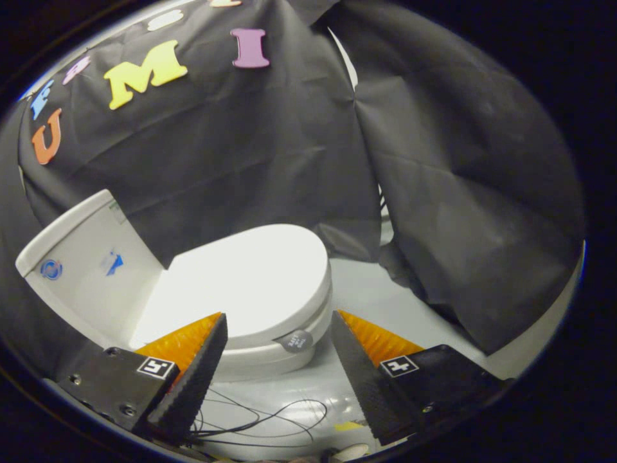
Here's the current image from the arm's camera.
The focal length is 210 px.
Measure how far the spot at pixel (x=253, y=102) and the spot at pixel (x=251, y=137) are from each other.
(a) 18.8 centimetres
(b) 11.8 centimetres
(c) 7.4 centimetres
a

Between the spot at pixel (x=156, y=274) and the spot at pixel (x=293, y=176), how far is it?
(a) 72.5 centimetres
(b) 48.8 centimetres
a

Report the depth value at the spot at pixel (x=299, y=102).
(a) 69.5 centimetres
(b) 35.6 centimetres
a

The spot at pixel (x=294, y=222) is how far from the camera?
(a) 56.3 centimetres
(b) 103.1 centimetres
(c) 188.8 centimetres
b

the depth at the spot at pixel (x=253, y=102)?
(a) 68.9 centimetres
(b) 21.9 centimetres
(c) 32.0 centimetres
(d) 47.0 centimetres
a

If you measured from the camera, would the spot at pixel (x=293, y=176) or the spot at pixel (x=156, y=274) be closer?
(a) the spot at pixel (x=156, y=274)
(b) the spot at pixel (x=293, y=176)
a

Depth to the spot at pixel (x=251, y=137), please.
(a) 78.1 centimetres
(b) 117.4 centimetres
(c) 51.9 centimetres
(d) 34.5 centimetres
a

